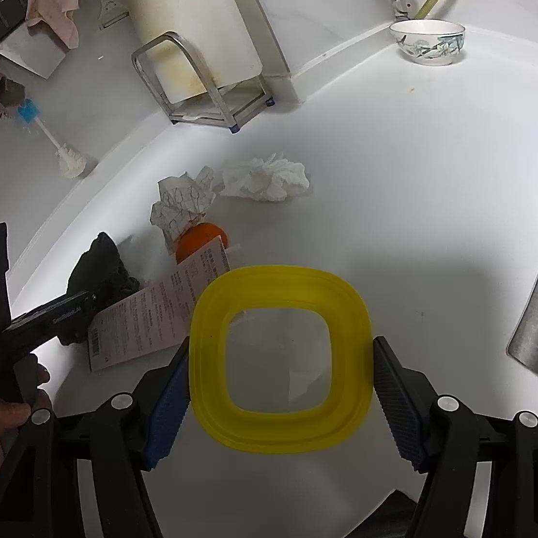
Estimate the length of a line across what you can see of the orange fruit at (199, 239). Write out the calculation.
True size ≈ 4.1 cm
Opposite edges: (176, 247), (223, 231)
Size in pixels = √((223 − 176)² + (247 − 231)²) = 50 px
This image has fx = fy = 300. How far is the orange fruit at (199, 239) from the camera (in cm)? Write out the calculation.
Distance = focal length × true size ÷ size in pixels = 300 × 4.1 ÷ 50 = 24.6 cm
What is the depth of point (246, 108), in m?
0.358
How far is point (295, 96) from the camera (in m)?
0.347
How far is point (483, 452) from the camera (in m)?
0.057
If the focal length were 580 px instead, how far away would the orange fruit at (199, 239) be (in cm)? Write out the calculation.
Distance = focal length × true size ÷ size in pixels = 580 × 4.1 ÷ 50 = 47.6 cm
